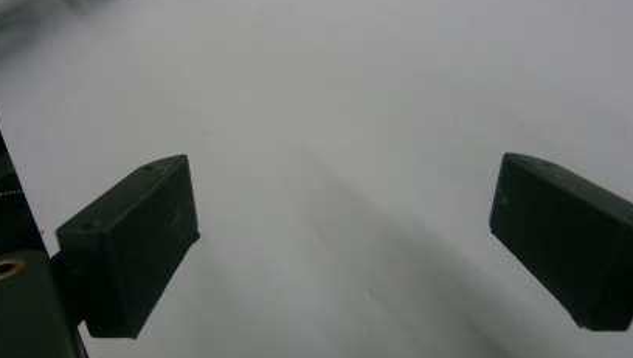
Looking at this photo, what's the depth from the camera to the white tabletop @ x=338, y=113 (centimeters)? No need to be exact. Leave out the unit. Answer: 17
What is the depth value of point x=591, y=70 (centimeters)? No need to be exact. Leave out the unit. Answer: 15
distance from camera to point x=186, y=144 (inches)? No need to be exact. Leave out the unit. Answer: 7
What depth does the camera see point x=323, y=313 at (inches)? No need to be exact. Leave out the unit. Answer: 5
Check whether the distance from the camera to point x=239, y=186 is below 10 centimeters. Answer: No.
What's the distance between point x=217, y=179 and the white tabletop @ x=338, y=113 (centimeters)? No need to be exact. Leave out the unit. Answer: 7
